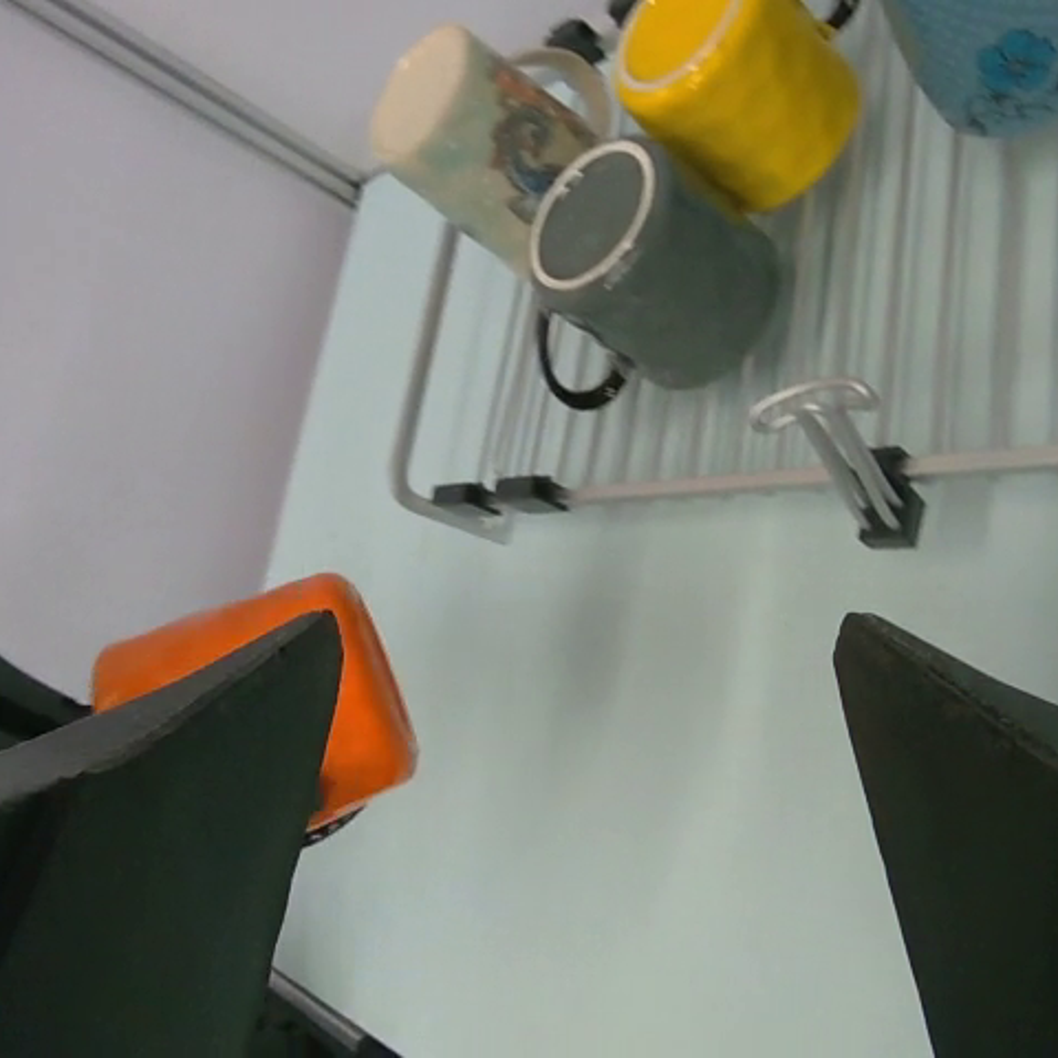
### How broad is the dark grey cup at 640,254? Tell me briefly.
Roughly 7.9 centimetres.

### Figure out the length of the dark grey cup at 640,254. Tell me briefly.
I make the dark grey cup at 640,254 about 11.6 centimetres.

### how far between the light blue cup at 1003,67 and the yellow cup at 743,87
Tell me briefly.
It comes to 10.3 centimetres.

